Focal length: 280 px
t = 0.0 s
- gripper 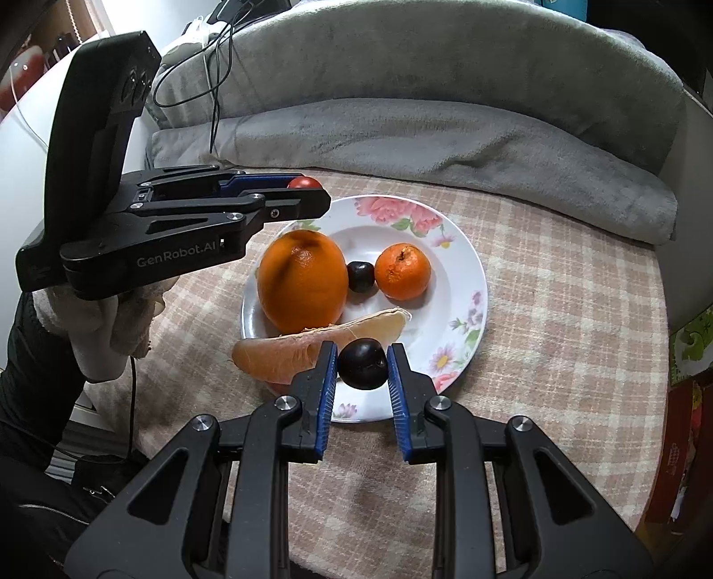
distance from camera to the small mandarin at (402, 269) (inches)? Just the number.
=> 7.2
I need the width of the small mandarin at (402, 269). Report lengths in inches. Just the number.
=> 1.6
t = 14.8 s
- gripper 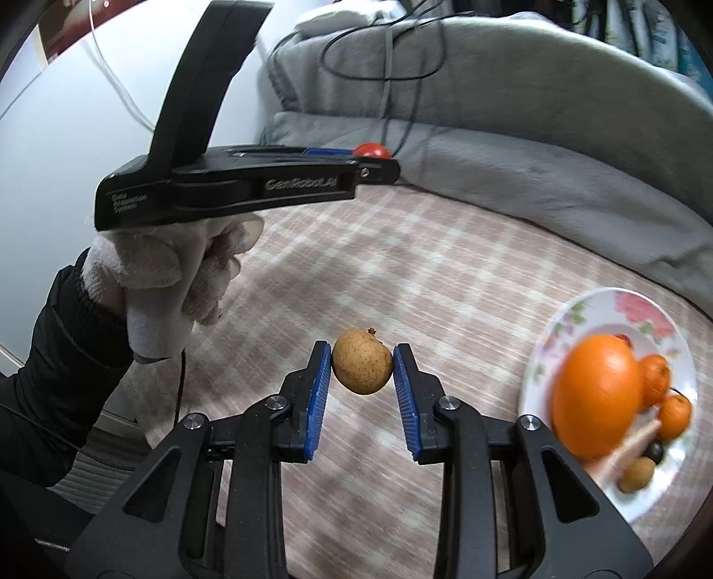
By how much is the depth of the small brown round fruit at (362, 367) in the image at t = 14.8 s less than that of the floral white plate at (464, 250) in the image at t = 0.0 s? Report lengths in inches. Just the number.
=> 3.2
